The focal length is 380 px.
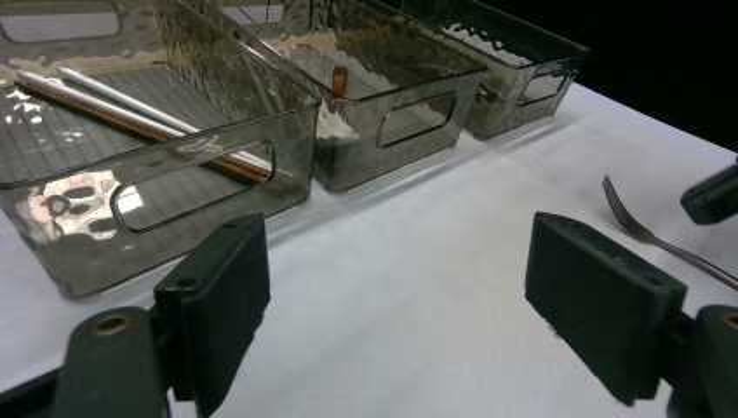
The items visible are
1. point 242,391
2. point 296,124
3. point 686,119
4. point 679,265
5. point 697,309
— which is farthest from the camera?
point 686,119

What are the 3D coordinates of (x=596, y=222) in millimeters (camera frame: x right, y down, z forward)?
(186, 10, 307)

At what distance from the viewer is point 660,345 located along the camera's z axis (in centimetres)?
6.7

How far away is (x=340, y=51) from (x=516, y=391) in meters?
0.417

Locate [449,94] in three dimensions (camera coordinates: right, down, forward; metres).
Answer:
(0.063, -0.089, 0.294)

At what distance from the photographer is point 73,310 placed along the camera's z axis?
182mm

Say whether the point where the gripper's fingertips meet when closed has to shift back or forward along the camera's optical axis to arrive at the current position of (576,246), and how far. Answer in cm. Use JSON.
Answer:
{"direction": "back", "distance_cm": 3.2}

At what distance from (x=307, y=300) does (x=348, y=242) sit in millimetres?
51

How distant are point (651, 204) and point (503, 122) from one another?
0.497 feet

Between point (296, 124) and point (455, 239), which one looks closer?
point (296, 124)

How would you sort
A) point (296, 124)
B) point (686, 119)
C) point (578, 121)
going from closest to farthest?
point (296, 124) → point (578, 121) → point (686, 119)

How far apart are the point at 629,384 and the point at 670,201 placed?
366 millimetres

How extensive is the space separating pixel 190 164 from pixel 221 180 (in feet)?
0.287

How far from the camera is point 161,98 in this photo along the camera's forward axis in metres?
0.334

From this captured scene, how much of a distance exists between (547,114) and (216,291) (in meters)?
0.449

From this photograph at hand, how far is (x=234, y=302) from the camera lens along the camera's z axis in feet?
0.244

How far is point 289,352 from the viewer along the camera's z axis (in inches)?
7.29

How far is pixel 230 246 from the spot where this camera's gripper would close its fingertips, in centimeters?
5.2

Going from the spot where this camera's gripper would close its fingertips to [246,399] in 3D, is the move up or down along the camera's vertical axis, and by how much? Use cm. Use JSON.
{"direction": "down", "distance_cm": 7.7}

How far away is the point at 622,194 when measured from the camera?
345 millimetres

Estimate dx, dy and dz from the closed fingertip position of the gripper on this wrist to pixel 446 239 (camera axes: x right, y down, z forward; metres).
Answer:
(0.045, 0.013, 0.150)

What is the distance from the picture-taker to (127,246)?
185 millimetres

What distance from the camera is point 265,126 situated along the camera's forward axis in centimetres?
20.0

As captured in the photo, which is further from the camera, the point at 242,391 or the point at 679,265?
the point at 679,265

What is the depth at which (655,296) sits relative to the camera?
6.4 cm

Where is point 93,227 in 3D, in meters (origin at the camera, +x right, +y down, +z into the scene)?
(-0.123, 0.008, 0.167)

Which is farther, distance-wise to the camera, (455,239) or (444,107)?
(444,107)
